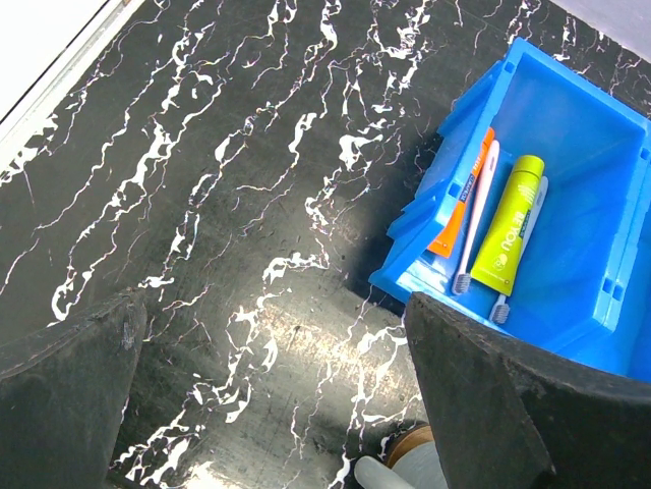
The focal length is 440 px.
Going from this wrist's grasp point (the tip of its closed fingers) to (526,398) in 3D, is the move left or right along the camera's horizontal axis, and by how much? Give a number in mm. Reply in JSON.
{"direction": "right", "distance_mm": 53}

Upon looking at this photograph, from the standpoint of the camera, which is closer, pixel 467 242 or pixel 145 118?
pixel 145 118

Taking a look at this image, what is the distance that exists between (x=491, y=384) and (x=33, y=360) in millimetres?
93

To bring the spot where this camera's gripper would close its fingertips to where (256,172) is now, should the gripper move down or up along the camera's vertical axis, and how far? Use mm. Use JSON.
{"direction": "up", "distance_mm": 88}

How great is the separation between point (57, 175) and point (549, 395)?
1.330ft

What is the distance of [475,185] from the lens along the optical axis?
0.483m

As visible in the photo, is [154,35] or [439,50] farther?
[439,50]

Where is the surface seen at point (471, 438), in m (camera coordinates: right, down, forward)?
(0.033, 0.044, 0.103)

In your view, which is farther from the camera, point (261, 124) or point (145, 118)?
point (261, 124)

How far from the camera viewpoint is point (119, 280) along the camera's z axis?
0.357 meters

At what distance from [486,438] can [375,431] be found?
31.8 centimetres

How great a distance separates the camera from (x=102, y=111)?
0.389 m

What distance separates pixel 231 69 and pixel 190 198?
14.5cm

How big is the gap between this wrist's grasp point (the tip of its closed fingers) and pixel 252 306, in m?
0.245

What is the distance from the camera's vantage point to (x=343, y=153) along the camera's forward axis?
1.482 ft

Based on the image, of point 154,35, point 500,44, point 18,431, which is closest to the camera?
point 18,431

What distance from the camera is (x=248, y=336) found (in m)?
0.377

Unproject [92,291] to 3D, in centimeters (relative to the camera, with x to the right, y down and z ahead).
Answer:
(-19.5, 3.9, 34.8)

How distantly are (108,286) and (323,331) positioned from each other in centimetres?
19.1

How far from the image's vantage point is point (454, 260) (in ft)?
1.484

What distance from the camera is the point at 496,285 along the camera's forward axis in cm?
44.5

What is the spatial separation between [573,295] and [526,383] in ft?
1.116

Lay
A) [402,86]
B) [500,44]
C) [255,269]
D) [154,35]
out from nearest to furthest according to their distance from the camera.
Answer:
[255,269]
[154,35]
[402,86]
[500,44]

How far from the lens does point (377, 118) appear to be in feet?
1.557

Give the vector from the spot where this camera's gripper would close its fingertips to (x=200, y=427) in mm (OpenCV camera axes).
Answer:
(-84, 130, 200)

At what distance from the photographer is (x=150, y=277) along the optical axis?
365 mm

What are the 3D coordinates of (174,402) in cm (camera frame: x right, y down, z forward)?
(-12.3, 12.9, 34.6)
